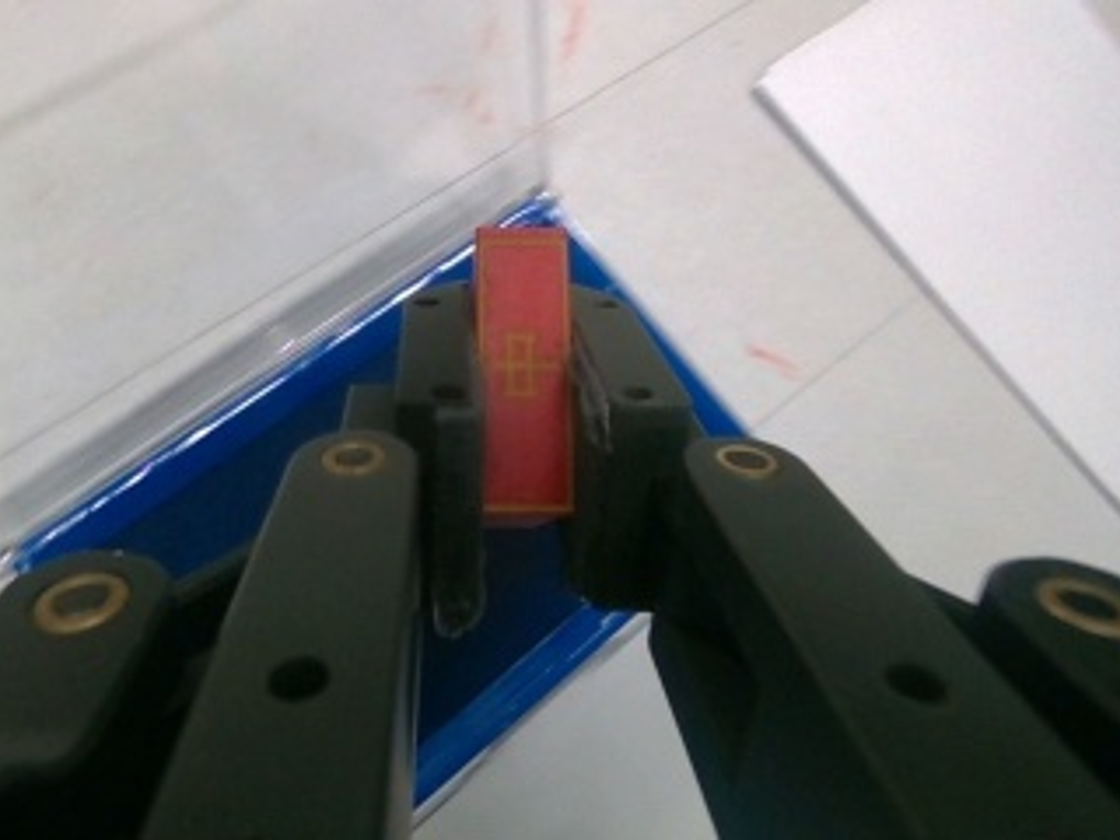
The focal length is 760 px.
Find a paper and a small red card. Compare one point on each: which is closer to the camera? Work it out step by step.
Paper: at (1013, 211), depth: about 20.1 cm
Small red card: at (526, 372), depth: about 10.1 cm
Comparison: 10.1 < 20.1
Closer: small red card
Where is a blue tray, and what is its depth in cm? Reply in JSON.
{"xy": [243, 474], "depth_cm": 15.0}
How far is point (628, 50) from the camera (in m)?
0.202
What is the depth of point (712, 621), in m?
0.078
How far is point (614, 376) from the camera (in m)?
0.089
